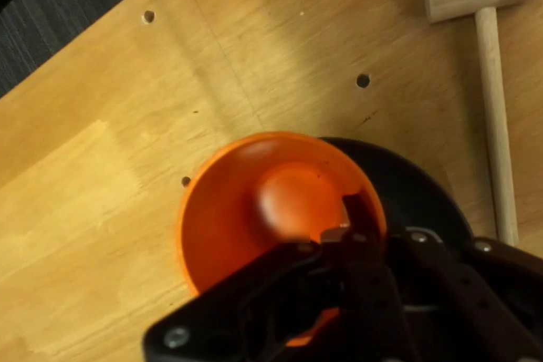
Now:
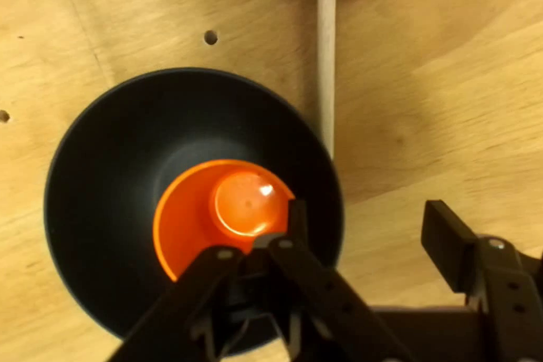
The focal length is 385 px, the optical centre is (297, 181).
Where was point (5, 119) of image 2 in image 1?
[187, 183]
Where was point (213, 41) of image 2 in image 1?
[365, 83]
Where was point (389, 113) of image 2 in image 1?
out of view
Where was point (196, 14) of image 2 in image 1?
[346, 62]
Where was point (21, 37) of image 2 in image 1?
[195, 111]
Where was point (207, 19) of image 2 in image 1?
[357, 64]
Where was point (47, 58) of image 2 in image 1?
[217, 126]
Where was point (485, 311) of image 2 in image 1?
on the gripper
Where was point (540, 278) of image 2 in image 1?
on the gripper
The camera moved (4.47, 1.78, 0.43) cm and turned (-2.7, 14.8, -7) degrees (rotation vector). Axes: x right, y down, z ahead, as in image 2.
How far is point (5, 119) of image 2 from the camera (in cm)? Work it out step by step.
Same point in image 1: (187, 183)
Lens distortion: small
Without the rotation = (187, 183) rotated by (2.7, -14.8, 7) degrees = (70, 142)
Disparity in x = 70 - 5 = 65 px
Pixels from centre = 70 - 297 = -227 px
Depth = (focal length * move right - pixels from centre * move ahead) / disparity = (385 * 4.47 - (-227) * 0.43) / 65 = (1720.95 - (-97.61)) / 65 = 1818.56 / 65 = 28.0 cm
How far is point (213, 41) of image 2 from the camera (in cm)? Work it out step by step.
Same point in image 1: (365, 83)
Lens distortion: small
Without the rotation = (365, 83) rotated by (2.7, -14.8, 7) degrees = (278, 68)
Disparity in x = 278 - 213 = 65 px
Pixels from centre = 278 - 297 = -19 px
Depth = (focal length * move right - pixels from centre * move ahead) / disparity = (385 * 4.47 - (-19) * 0.43) / 65 = (1720.95 - (-8.17)) / 65 = 1729.12 / 65 = 26.6 cm
